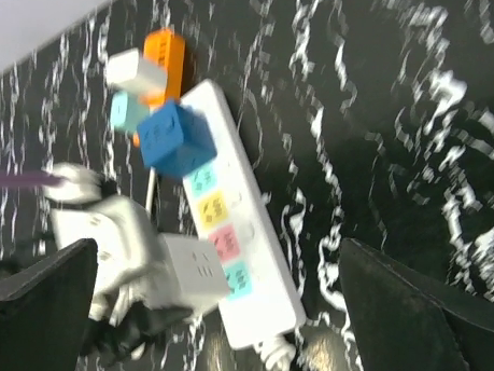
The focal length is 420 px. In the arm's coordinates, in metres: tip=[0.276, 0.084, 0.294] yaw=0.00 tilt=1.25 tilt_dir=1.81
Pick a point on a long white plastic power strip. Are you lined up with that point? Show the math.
Long white plastic power strip: pixel (262, 308)
Going straight down, the gripper lands at: (402, 294)
Offset right in the picture ≈ -0.125 m
Offset up in the picture ≈ -0.009 m
Picture right, in the arm's axes = (cos(yaw), sin(yaw)) = (cos(0.00), sin(0.00)) = (1.000, 0.000)
Picture up, in the arm's axes = (-sin(yaw), cos(yaw)) = (0.000, 1.000)
Move = offset right × picture right + offset up × picture up = -0.125 × (1.000, 0.000) + (-0.009) × (0.000, 1.000) = (-0.125, -0.009) m
Target = tip + move = (0.276, 0.084) + (-0.125, -0.009) = (0.151, 0.075) m
Length of the move = √((-0.125)² + (-0.009)²) = 0.125 m
Lined up (within 0.02 m)? 0.125 ≥ 0.02, so no
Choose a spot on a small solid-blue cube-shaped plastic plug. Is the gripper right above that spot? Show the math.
Small solid-blue cube-shaped plastic plug: pixel (175, 137)
Going straight down, the gripper lands at: (402, 294)
Offset right in the picture ≈ -0.181 m
Offset up in the picture ≈ 0.163 m
Picture right, in the arm's axes = (cos(yaw), sin(yaw)) = (cos(0.00), sin(0.00)) = (1.000, 0.000)
Picture up, in the arm's axes = (-sin(yaw), cos(yaw)) = (0.000, 1.000)
Move = offset right × picture right + offset up × picture up = -0.181 × (1.000, 0.000) + 0.163 × (0.000, 1.000) = (-0.181, 0.163) m
Target = tip + move = (0.276, 0.084) + (-0.181, 0.163) = (0.095, 0.247) m
Length of the move = √((-0.181)² + 0.163²) = 0.244 m
Lined up (within 0.02 m)? 0.244 ≥ 0.02, so no
